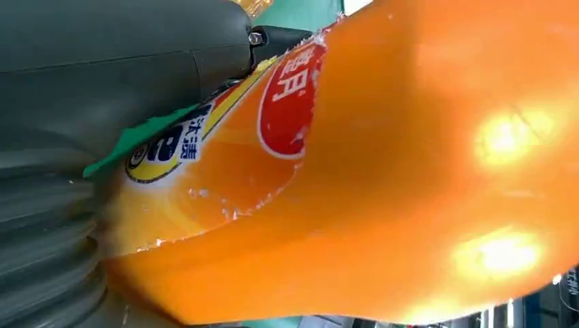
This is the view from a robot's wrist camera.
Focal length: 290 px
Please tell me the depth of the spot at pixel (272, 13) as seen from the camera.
Around 0.478 m.

